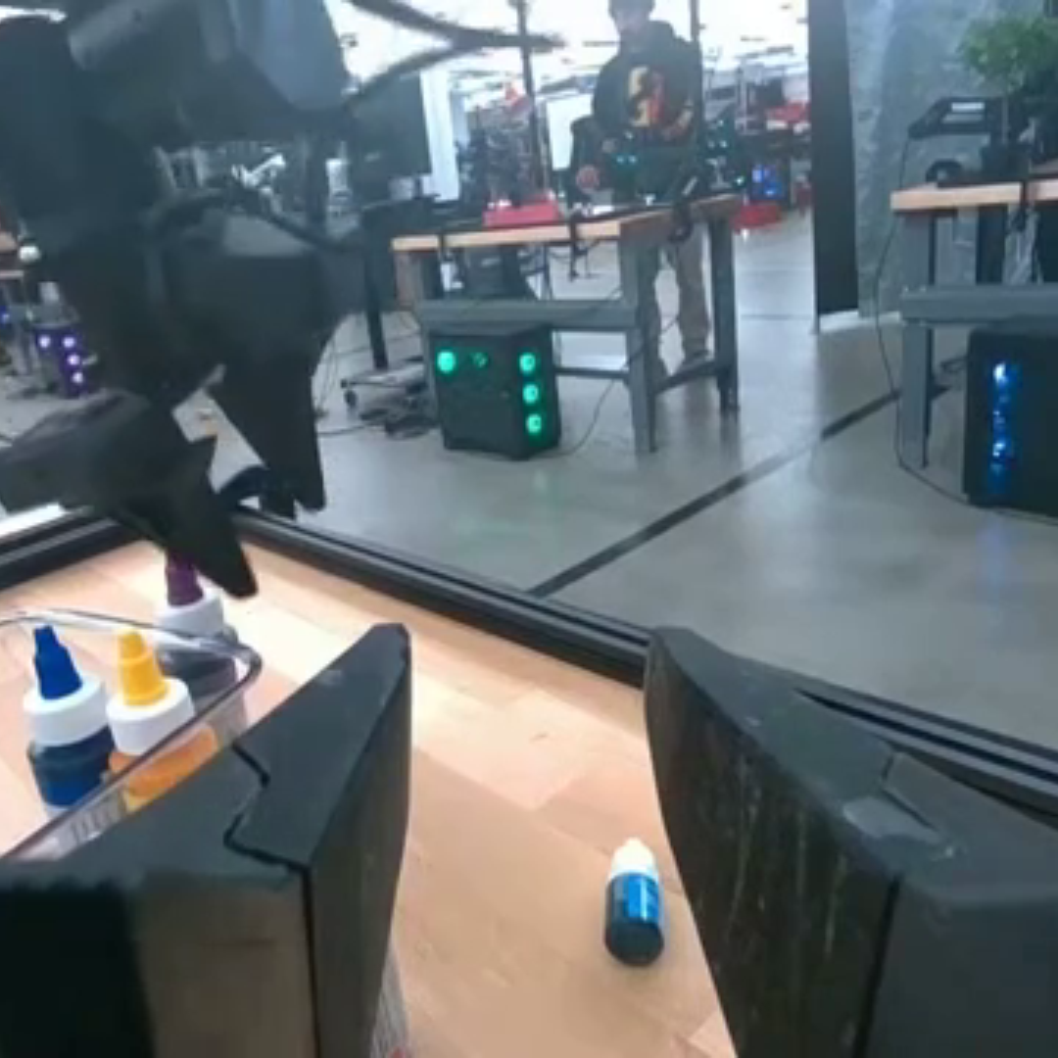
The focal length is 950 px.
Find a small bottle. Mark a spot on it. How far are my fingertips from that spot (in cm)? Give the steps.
Where the fingertips would meet: pixel (523, 684), depth ~ 10.9 cm
Small bottle: pixel (633, 897), depth ~ 30.9 cm
Forward = object depth - fingertip depth = 30.9 - 10.9 = 20.0 cm
Right of the fingertips ~ 5.6 cm
Down from the fingertips ~ 10.4 cm
Distance = sqrt(forward**2 + right**2 + down**2) = sqrt(20.0**2 + 5.6**2 + 10.4**2) = 23.2 cm
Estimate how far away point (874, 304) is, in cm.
457.2
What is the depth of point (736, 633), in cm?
214.9
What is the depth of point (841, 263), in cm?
460.5
